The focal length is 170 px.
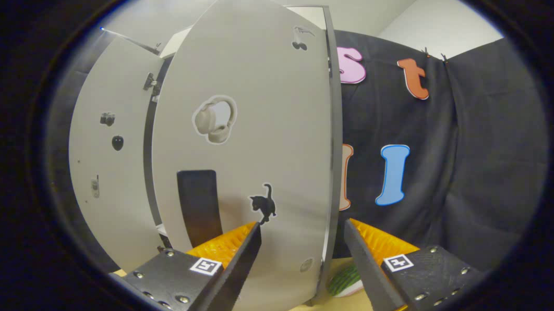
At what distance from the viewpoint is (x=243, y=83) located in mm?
172

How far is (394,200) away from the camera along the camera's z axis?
59.1cm

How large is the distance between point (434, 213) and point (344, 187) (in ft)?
2.00

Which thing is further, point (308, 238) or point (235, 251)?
point (308, 238)

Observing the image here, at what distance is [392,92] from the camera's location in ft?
1.83

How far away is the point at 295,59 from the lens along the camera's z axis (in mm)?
217

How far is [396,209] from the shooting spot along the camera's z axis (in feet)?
1.94

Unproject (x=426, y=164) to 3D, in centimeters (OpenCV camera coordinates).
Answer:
(68.8, 5.1, 54.9)

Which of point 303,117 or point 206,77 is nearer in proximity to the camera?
point 206,77

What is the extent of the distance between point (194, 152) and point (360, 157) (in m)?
0.61

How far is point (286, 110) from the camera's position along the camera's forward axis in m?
0.21

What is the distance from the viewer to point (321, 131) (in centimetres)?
25.5

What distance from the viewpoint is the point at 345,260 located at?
1.988 feet

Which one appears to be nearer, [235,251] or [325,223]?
[235,251]

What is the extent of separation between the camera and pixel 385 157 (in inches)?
23.05

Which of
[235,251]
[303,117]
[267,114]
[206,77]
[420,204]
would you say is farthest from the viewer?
[420,204]

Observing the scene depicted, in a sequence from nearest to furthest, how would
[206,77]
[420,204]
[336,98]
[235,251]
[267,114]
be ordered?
[235,251] < [206,77] < [267,114] < [336,98] < [420,204]

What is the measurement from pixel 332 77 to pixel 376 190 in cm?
57.6

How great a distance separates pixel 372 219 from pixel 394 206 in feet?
0.41

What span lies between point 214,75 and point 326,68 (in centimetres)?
21.3

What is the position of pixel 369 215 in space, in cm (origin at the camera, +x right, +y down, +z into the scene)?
(39.9, 31.0, 61.6)

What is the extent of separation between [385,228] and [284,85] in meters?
0.82

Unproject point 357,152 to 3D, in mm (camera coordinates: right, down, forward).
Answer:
(312, -14, 600)
